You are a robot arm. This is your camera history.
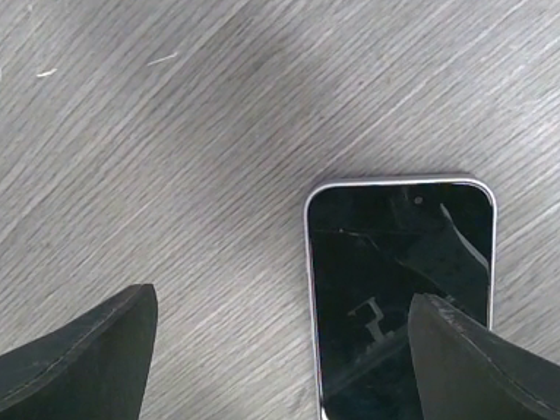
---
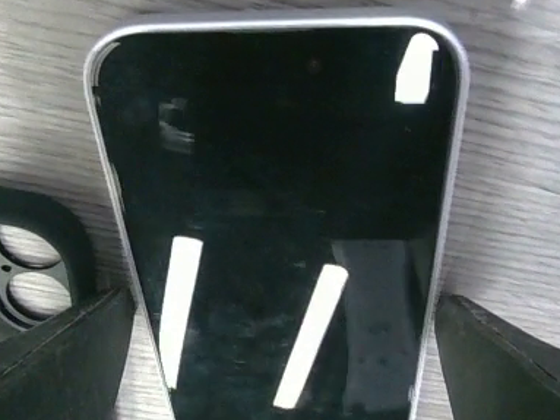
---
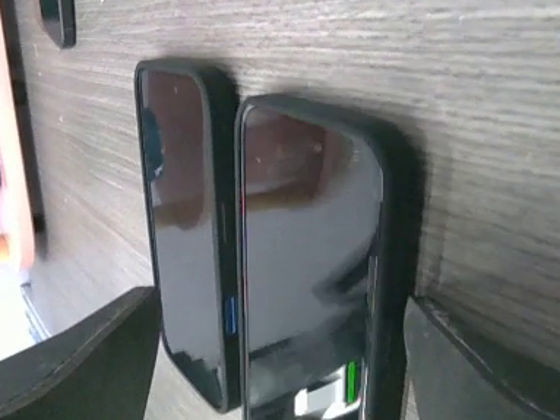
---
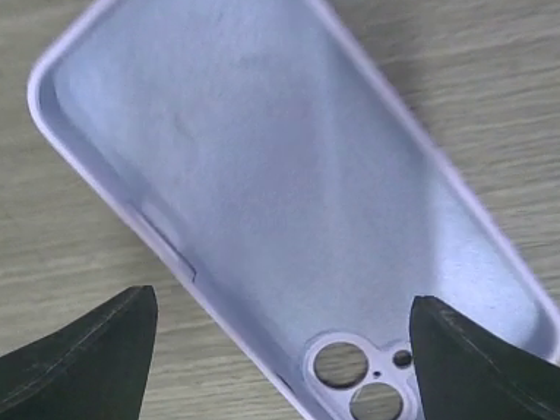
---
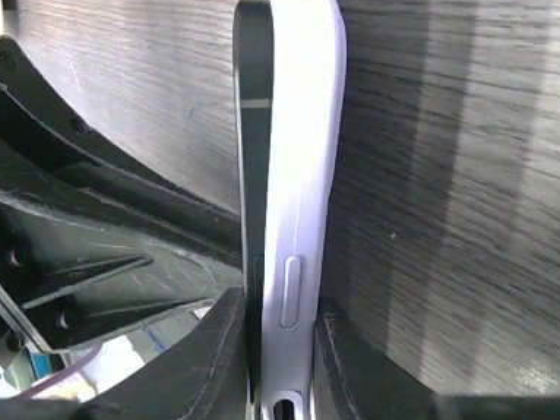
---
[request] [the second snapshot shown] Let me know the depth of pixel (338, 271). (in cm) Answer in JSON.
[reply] {"answer_cm": 13.4}
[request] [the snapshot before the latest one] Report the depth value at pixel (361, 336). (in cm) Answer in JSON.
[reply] {"answer_cm": 16.9}
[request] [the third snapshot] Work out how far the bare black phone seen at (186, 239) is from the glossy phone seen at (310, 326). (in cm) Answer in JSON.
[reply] {"answer_cm": 8.7}
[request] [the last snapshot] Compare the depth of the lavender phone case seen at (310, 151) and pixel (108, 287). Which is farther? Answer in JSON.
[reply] {"answer": "pixel (108, 287)"}
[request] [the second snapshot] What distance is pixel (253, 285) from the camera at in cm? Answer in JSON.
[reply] {"answer_cm": 13.7}
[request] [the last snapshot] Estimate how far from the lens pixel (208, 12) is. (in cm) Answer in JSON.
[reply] {"answer_cm": 20.4}
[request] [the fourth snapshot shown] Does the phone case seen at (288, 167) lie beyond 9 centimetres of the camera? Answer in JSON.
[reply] {"answer": true}
